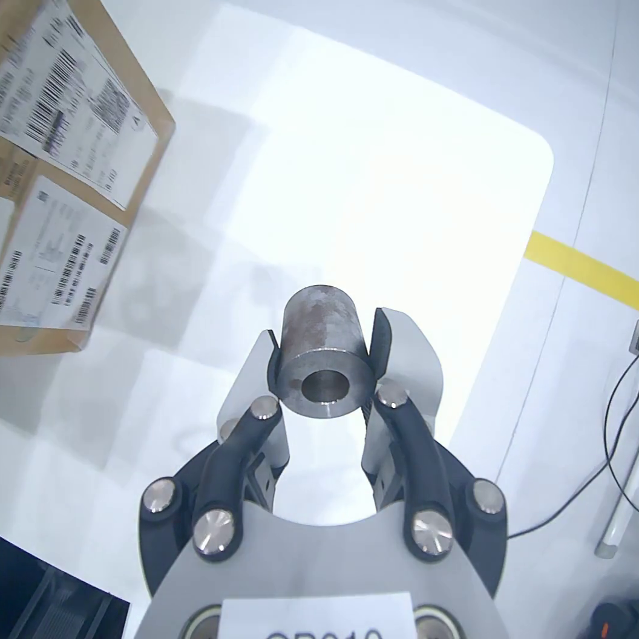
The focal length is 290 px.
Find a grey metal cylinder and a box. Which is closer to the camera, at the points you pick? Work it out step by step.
Grey metal cylinder: at (324, 357), depth ≈ 10.1 cm
Box: at (49, 181), depth ≈ 17.6 cm
Depths: 10.1 < 17.6
Answer: grey metal cylinder
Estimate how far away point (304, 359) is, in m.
0.10
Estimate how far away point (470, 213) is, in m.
0.29
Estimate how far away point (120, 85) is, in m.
0.20
